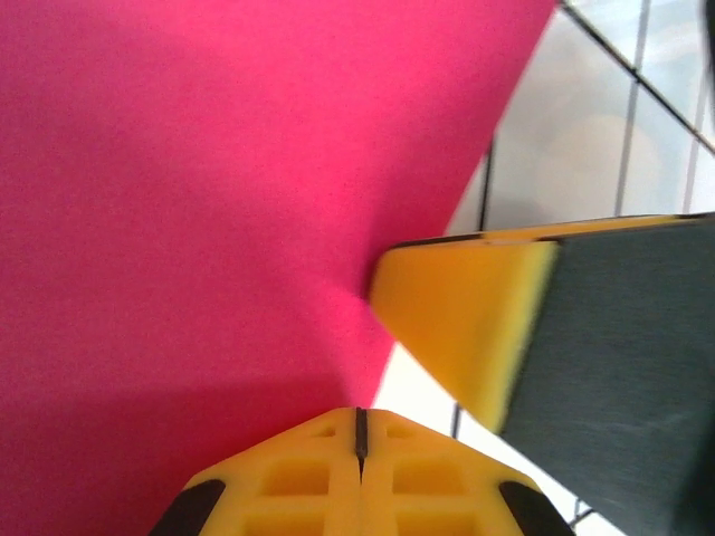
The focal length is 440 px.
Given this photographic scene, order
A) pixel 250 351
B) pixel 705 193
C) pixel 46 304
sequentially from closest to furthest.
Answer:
pixel 46 304 < pixel 250 351 < pixel 705 193

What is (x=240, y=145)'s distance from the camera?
0.080 metres

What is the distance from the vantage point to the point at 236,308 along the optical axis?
0.083 m

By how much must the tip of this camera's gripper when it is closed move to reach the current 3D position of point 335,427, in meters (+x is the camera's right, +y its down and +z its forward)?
(-0.005, -0.005, -0.011)

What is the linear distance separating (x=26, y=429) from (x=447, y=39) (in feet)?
0.392

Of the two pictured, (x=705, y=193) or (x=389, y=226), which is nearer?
(x=389, y=226)

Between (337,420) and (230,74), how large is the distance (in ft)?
0.218

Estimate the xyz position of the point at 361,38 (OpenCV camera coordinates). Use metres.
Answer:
(0.001, -0.050, 0.095)

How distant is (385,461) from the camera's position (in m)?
0.070

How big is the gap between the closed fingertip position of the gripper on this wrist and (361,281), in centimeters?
3.2

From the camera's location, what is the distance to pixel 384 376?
0.110m

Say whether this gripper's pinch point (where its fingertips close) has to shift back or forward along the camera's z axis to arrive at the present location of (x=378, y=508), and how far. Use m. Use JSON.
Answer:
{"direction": "back", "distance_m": 0.036}

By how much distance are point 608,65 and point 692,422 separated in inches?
6.09

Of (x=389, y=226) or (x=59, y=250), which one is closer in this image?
(x=59, y=250)

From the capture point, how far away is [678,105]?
23.1 cm

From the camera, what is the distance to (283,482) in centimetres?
7.3

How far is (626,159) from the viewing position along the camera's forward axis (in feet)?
0.633

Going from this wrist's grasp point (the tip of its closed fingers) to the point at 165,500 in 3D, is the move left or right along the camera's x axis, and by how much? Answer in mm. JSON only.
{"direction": "left", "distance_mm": 35}

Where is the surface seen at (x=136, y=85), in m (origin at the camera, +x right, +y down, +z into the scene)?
(-0.034, -0.029, 0.068)

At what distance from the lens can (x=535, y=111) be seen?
142mm

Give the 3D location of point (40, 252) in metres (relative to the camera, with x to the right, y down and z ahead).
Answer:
(-0.045, -0.003, 0.063)

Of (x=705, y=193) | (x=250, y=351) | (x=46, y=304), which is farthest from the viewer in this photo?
(x=705, y=193)

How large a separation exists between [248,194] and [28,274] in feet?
0.119

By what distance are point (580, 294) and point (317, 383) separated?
0.055 m

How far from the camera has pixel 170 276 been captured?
0.075 meters

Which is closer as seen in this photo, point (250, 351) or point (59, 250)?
point (59, 250)

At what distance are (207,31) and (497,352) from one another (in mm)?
73
